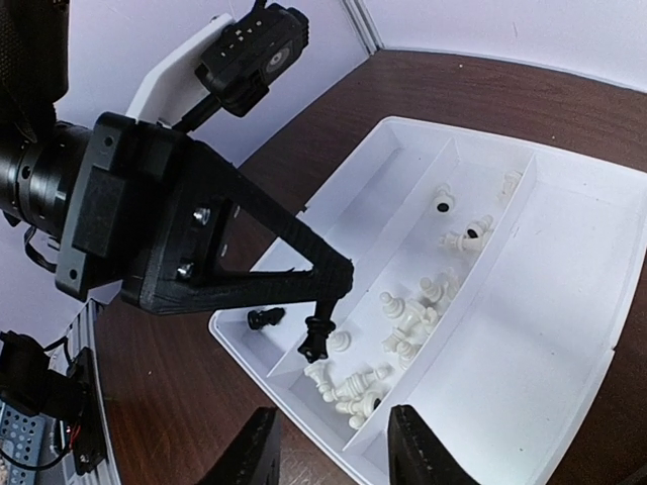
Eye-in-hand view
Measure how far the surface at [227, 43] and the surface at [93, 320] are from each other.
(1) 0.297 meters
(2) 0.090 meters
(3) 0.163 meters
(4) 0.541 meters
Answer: 4
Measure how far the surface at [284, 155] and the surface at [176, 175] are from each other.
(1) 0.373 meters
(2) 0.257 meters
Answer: 1
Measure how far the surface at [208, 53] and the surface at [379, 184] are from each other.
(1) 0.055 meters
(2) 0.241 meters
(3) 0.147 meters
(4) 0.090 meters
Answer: 2
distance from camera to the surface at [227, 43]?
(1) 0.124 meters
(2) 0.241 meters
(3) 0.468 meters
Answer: 1
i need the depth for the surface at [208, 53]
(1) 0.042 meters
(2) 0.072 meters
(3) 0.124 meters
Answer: 3
